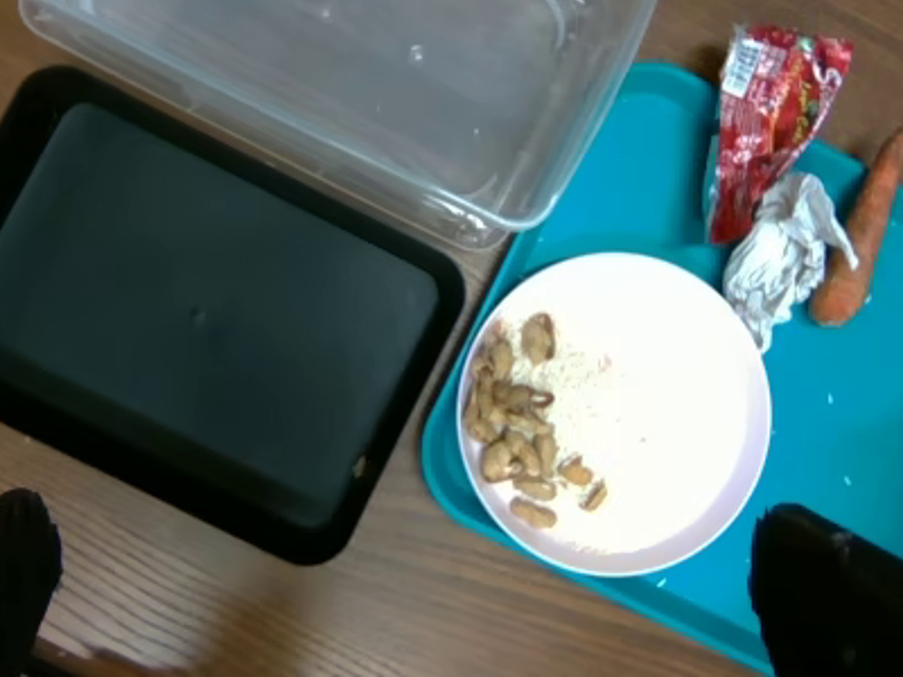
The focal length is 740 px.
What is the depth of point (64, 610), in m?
0.416
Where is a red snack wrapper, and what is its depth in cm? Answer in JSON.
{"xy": [788, 66], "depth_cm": 42.3}
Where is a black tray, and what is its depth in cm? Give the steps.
Pixel: (161, 305)
Edge pixels: (100, 468), (253, 162)
Apparent span = √((253 − 100)² + (468 − 162)²) = 342 px
Real span ≈ 19.8 cm
Distance = focal length × real span / apparent span = 740 × 19.8 / 342 = 42.8 cm
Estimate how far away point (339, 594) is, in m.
0.428
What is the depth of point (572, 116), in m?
0.412
